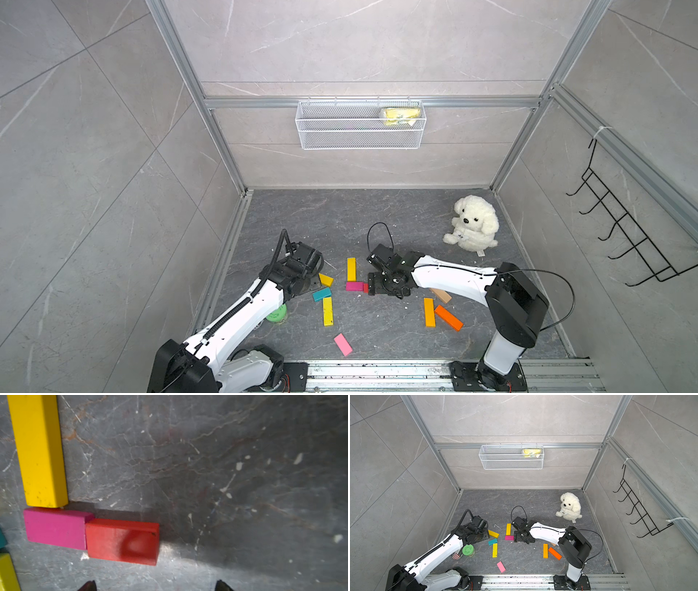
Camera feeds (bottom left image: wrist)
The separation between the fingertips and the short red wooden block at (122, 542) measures 43 millimetres.
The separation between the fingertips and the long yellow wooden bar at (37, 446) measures 132 millimetres.
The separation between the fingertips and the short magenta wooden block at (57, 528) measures 97 millimetres.
